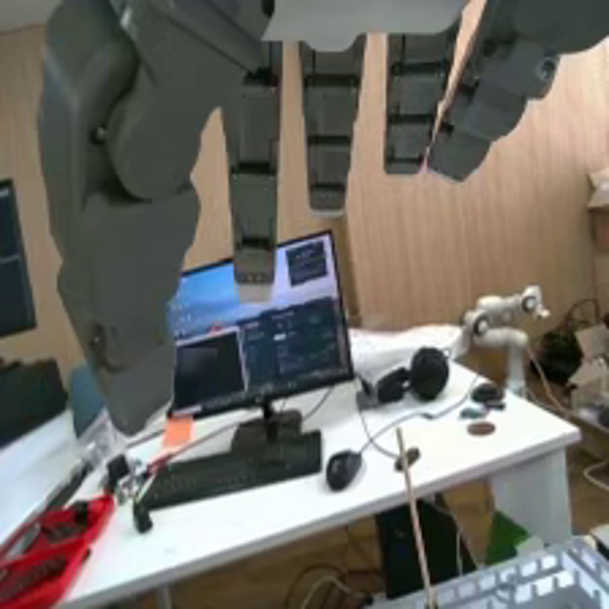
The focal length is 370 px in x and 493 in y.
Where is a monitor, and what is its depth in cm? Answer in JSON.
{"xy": [232, 354], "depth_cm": 104.8}
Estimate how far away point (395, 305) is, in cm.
263.6
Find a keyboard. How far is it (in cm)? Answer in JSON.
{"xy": [300, 455], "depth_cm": 88.1}
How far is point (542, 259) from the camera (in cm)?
286.4
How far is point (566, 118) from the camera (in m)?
2.80
